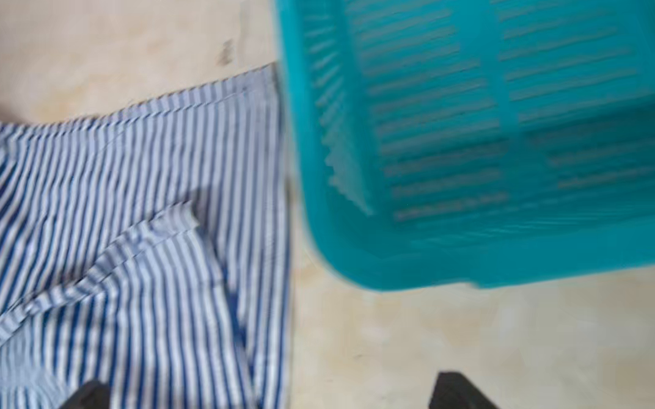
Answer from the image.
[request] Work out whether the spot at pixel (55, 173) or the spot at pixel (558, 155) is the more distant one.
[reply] spot at pixel (55, 173)
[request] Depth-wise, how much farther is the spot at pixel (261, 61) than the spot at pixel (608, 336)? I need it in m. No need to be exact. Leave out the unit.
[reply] 0.08
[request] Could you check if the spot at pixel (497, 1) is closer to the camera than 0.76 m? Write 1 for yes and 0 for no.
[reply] 1
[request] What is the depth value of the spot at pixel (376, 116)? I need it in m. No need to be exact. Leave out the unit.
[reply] 0.31
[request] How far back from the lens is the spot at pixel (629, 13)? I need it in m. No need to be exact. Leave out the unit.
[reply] 0.31
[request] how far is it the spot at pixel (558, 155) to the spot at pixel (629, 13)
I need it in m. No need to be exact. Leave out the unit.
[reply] 0.11
